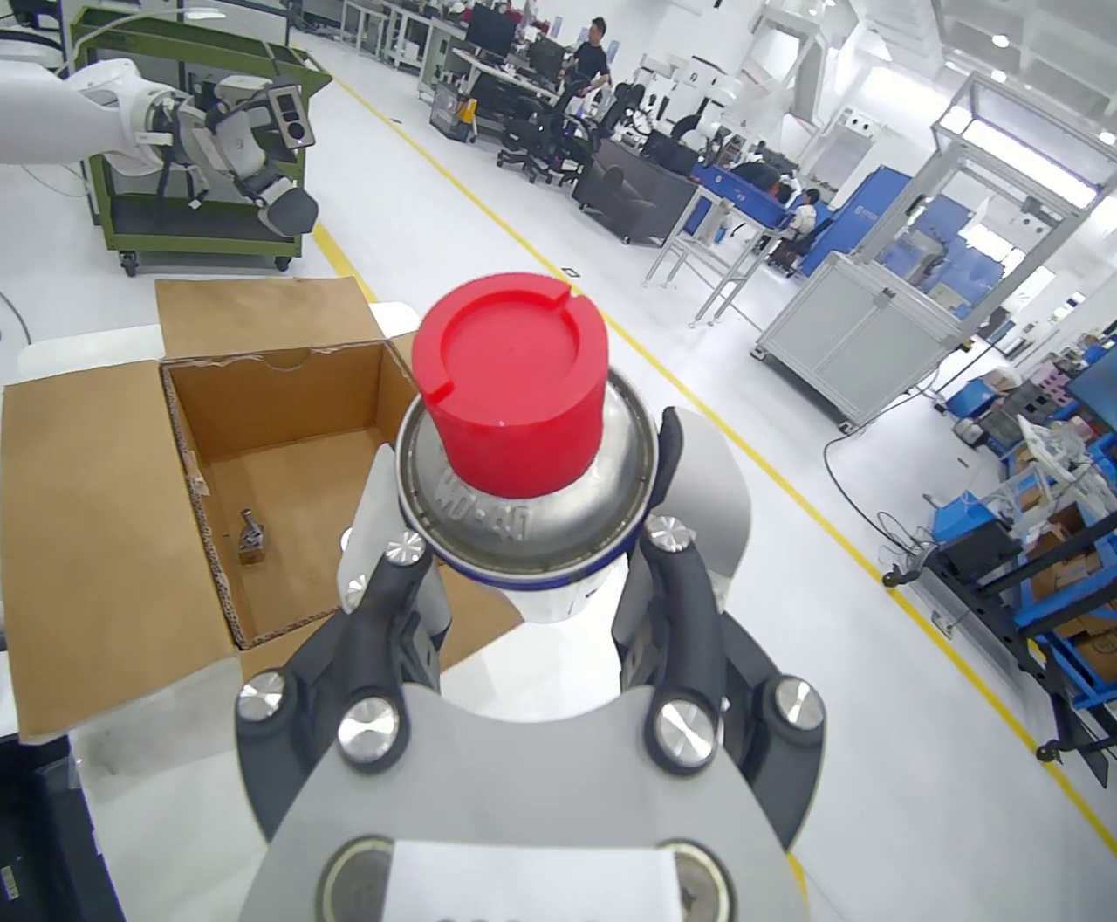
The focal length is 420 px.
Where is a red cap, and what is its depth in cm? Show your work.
Pixel: (510, 360)
Endpoints: (510, 273), (510, 497)
Size in the image = 497 - 273 = 224 px
Physical size ≈ 4.5 cm
Distance from the camera = focal length * physical size / size in the image = 420 * 4.5 / 224 = 8.4 cm
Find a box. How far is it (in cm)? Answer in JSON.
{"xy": [273, 398], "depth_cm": 48.6}
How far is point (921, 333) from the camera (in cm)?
246.7
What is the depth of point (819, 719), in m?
0.064
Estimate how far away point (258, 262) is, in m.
1.731
